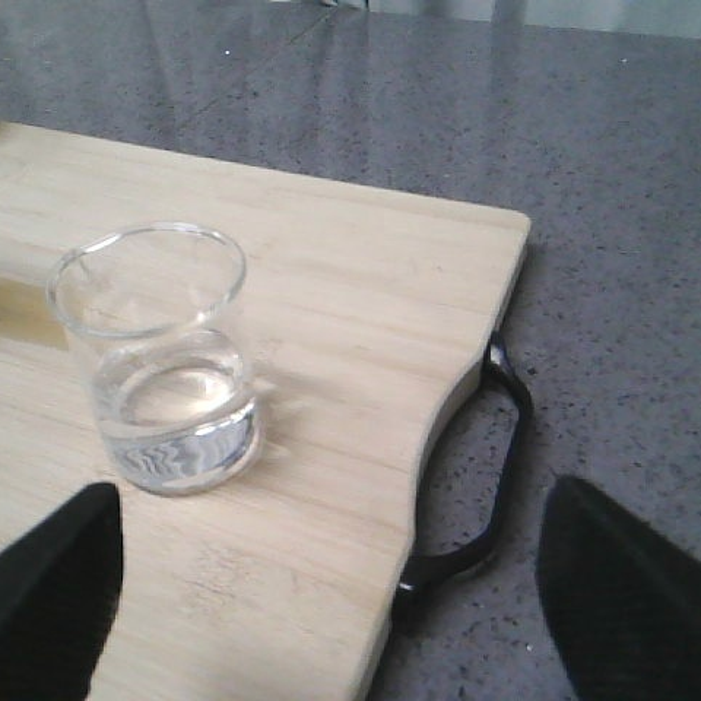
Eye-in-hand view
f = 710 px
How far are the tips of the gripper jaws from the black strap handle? approximately 0.074 meters
